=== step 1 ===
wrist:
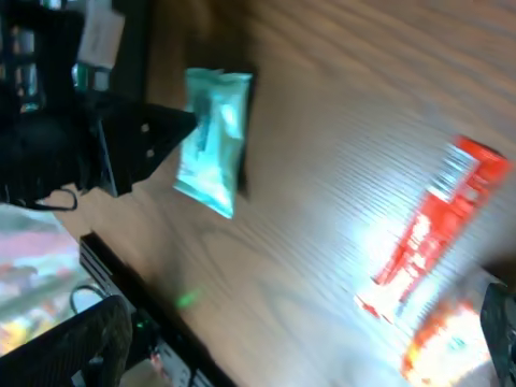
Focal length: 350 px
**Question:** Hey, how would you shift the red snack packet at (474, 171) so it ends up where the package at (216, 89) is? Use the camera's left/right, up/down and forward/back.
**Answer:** 18.5 cm to the left, 8.0 cm up and 9.9 cm forward.

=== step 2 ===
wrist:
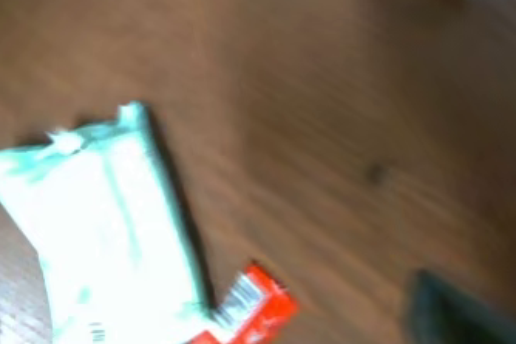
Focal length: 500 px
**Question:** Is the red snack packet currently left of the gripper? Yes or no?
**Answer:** No.

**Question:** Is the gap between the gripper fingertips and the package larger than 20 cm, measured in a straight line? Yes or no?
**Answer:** No.

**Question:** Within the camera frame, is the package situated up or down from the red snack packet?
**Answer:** Up.

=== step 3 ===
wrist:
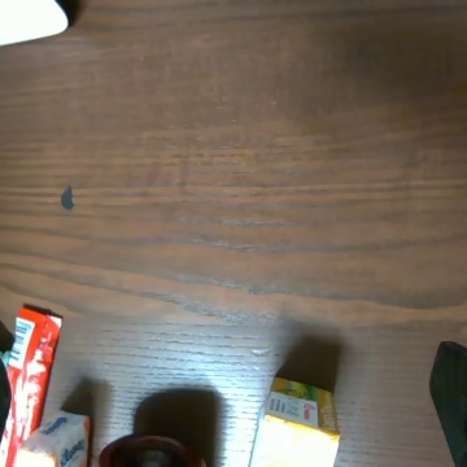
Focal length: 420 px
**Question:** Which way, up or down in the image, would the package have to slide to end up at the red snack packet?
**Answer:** Up.

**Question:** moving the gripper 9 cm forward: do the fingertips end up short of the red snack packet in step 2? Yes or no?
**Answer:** Yes.

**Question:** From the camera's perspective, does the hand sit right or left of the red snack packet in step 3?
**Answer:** Right.

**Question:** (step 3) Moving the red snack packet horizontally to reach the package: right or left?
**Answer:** Right.

